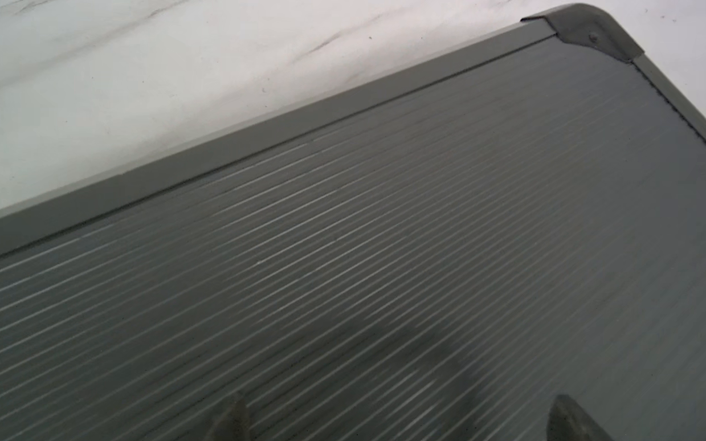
Along the viewing direction, how far away is pixel (567, 287)? Tell me briefly.

Estimated at 13.4 cm.

depth of pixel (690, 189)
Answer in a sentence.

It's roughly 15.7 cm from the lens.

Who is nearer to the camera, pixel (475, 224) or pixel (176, 111)? Tell me briefly.

Pixel (475, 224), it seems.

Taking 26 cm as the threshold, is pixel (153, 350) beyond it from the camera? True or false?

False

Judging from the image, how far is pixel (86, 340) from pixel (176, 111)? Answer in a sentence.

They're about 16.5 cm apart.

Estimate the camera's range to pixel (86, 340). Tell me briefly.

Roughly 11.7 cm from the viewpoint.

Depth reading at pixel (392, 274)? Tell me briefly.

About 13.0 cm.

How far is pixel (567, 287) away from pixel (392, 274)? Answer in a sentence.

I'd say 6.4 cm.

